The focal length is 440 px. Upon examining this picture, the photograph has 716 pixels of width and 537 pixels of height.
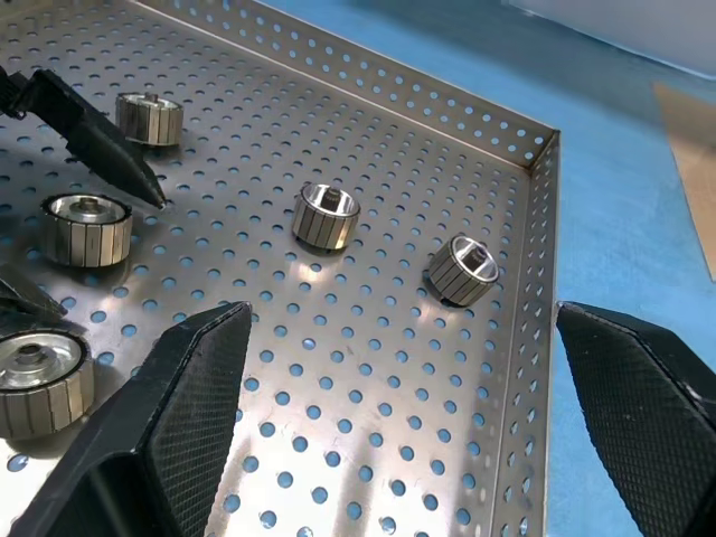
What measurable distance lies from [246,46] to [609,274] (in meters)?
0.332

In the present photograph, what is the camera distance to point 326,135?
32.2 centimetres

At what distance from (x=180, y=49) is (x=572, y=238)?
0.331 metres

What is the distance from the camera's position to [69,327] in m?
0.185

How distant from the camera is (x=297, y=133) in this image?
0.317 metres

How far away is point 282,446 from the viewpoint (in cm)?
17.8

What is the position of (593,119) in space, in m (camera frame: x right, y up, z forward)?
(0.252, 0.155, 0.461)

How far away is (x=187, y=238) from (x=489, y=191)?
219mm

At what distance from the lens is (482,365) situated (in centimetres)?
23.0

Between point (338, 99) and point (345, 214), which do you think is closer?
point (345, 214)

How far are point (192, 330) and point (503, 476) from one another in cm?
16.2

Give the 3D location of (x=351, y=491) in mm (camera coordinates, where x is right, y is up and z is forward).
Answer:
(-1, -89, 174)

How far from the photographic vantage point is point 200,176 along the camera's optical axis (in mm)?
264

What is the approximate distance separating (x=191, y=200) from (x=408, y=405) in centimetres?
16.0

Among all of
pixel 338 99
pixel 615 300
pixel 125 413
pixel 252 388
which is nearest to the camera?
pixel 125 413

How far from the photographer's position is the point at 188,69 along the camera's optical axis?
12.84 inches

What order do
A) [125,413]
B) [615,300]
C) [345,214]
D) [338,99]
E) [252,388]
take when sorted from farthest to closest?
[338,99], [615,300], [345,214], [252,388], [125,413]

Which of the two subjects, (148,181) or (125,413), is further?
(148,181)

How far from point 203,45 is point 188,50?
0.63 inches

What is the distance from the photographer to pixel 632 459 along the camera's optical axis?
7.3 cm

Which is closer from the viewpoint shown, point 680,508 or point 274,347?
point 680,508

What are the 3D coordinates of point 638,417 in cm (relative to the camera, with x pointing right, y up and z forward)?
(4.7, -2.5, 7.2)

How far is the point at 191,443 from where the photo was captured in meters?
0.068
